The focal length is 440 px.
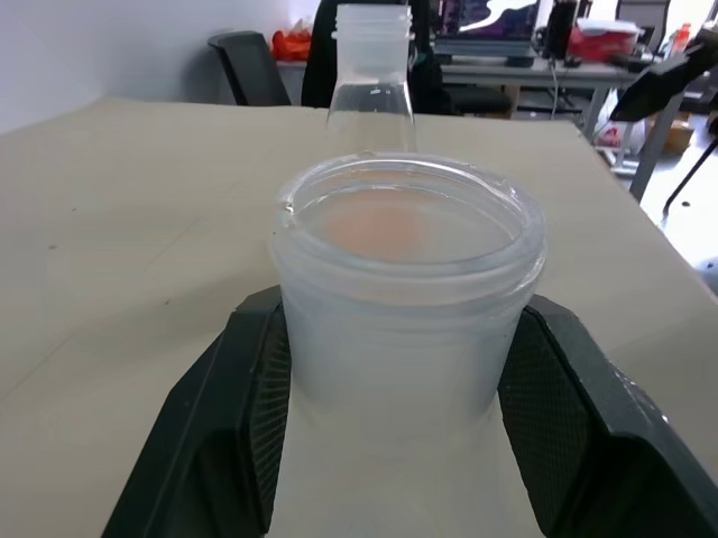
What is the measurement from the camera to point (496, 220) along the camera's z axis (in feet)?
0.28

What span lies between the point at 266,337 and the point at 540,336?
0.04 meters

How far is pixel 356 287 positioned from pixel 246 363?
1.9cm

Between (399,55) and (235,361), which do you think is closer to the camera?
(235,361)

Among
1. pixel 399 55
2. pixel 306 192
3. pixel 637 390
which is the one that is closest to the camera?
pixel 637 390

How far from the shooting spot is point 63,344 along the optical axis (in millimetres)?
244

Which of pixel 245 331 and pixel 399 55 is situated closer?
pixel 245 331

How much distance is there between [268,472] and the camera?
0.07 meters

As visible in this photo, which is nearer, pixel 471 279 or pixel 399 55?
pixel 471 279

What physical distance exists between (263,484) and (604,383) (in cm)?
5.0

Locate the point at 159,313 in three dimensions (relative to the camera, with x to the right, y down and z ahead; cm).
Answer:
(-12.1, 2.6, 26.8)

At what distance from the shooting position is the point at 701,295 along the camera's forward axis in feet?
0.98

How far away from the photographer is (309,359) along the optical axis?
7.8cm

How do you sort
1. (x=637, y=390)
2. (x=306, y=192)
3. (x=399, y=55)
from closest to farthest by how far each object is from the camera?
(x=637, y=390)
(x=306, y=192)
(x=399, y=55)

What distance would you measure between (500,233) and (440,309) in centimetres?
2.7

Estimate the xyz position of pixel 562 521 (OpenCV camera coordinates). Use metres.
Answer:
(0.030, 0.037, 0.063)

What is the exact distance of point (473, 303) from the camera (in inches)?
2.58

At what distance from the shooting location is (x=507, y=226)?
3.21 inches

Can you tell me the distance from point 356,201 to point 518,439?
55 mm

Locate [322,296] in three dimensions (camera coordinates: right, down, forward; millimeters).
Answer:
(-6, 4, 68)

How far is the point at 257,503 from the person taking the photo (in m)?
0.06

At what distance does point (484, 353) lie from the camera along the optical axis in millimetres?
73
